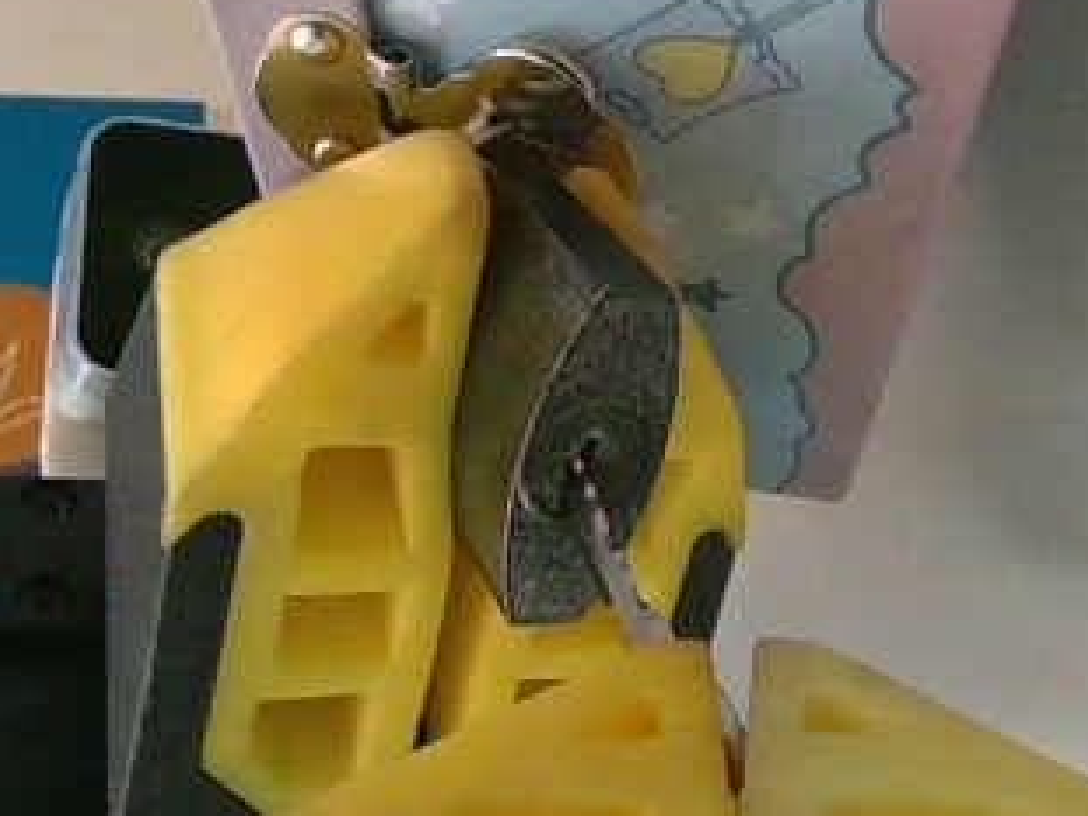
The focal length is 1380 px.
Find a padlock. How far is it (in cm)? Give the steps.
Location: (571, 397)
Opposite edges: (546, 624), (583, 205)
Span in the image = √((583 - 546)² + (624 - 205)²) = 421 px
Actual span ≈ 3.7 cm
Depth = focal length · actual span / span in the image = 1380 · 3.7 / 421 = 12.1 cm
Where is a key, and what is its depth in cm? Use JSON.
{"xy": [617, 565], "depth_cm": 12.0}
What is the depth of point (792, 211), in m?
0.146
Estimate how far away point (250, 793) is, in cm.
12.2
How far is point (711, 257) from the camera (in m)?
0.152
